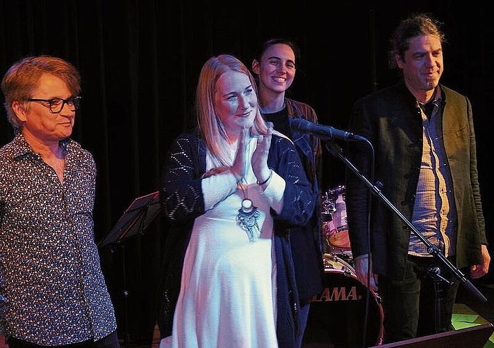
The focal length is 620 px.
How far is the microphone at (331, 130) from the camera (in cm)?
210.9
